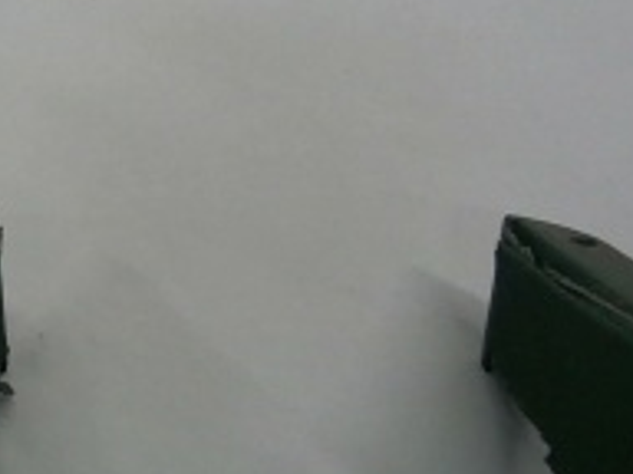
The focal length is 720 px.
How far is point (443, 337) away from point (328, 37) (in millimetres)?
61

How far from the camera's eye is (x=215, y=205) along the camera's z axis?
107mm

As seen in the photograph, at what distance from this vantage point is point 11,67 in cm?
12.0

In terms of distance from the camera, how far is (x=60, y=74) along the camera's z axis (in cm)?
12.0

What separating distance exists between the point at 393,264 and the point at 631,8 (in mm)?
86

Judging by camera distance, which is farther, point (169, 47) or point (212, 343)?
point (169, 47)

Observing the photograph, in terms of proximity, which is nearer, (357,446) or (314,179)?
(357,446)

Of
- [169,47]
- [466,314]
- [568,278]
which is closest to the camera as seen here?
[568,278]

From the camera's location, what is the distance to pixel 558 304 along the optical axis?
8.5cm

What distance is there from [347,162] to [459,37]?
44mm

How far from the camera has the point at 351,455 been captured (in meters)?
0.093

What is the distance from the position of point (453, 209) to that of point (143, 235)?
4.9 cm

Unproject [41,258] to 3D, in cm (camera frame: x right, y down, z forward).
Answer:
(-3.9, 0.3, 9.8)

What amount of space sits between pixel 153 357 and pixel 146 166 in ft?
0.105

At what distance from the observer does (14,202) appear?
0.103m

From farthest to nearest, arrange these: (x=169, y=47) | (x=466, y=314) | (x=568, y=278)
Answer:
(x=169, y=47) > (x=466, y=314) > (x=568, y=278)

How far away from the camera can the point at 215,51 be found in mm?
128

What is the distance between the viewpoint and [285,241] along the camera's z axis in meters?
0.105

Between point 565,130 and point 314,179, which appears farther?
point 565,130

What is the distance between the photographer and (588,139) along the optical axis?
140 millimetres

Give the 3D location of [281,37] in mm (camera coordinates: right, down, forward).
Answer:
(-7, -37, 132)

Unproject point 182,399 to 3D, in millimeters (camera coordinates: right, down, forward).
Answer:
(-18, 21, 93)

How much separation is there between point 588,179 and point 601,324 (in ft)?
0.190
